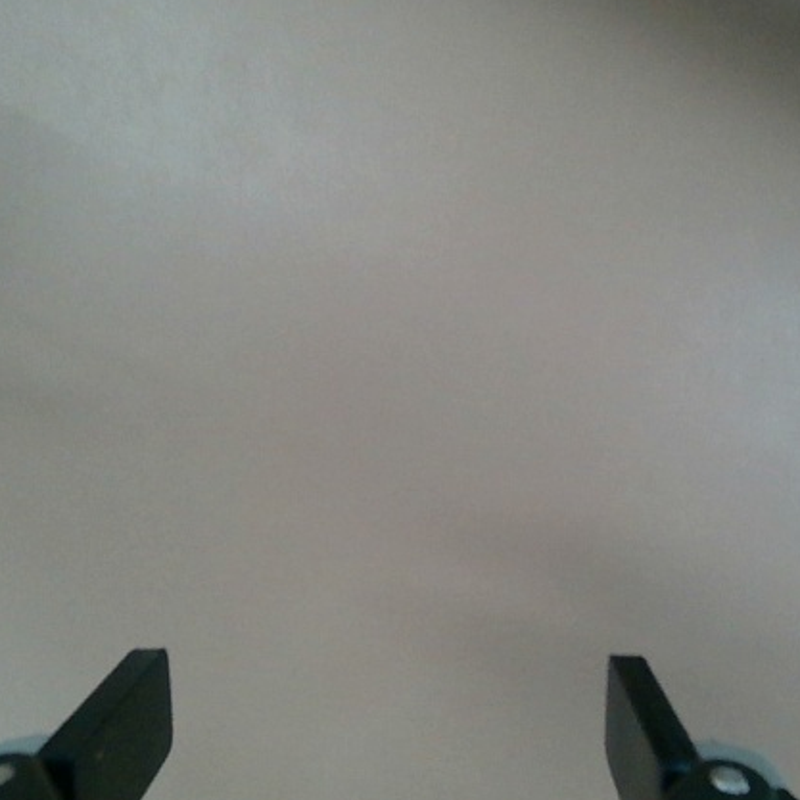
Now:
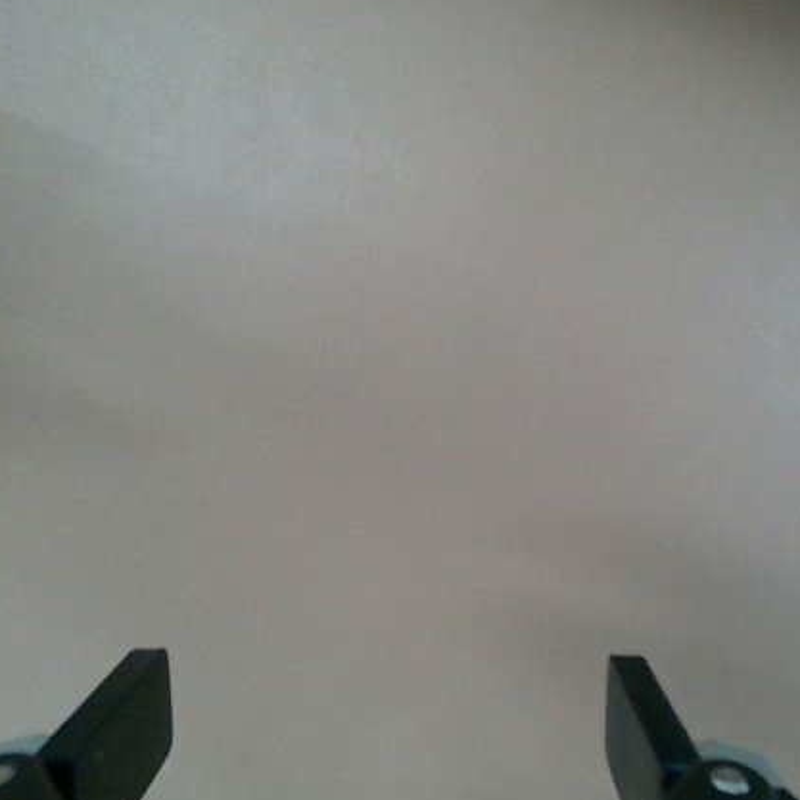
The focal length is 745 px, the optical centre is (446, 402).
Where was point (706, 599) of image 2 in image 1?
[658, 620]
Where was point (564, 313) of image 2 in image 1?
[537, 334]
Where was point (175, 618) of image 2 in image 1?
[122, 624]
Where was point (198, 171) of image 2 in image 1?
[172, 166]
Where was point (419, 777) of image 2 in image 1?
[366, 791]
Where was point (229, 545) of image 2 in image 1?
[183, 551]
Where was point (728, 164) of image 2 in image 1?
[702, 198]
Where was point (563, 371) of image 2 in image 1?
[532, 390]
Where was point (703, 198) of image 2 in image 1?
[676, 230]
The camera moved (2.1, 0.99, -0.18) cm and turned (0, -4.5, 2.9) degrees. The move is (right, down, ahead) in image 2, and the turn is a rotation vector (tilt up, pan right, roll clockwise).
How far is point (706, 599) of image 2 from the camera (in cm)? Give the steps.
Match in image 1: (658, 620)
Lens distortion: small
Without the rotation = (658, 620) rotated by (0, 4.5, -2.9) degrees = (734, 613)
Disparity in x = 734 - 706 = 28 px
Pixels from centre = 734 - 446 = 288 px
Depth = (focal length * move right - pixels from centre * move ahead) / disparity = (745 * 2.1 - 288 * (-0.18)) / 28 = (1564.5 - (-51.84)) / 28 = 1616.34 / 28 = 57.7 cm
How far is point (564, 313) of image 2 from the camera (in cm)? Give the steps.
Match in image 1: (537, 334)
Lens distortion: small
Without the rotation = (537, 334) rotated by (0, 4.5, -2.9) degrees = (593, 327)
Disparity in x = 593 - 564 = 29 px
Pixels from centre = 593 - 446 = 147 px
Depth = (focal length * move right - pixels from centre * move ahead) / disparity = (745 * 2.1 - 147 * (-0.18)) / 29 = (1564.5 - (-26.46)) / 29 = 1590.96 / 29 = 54.9 cm
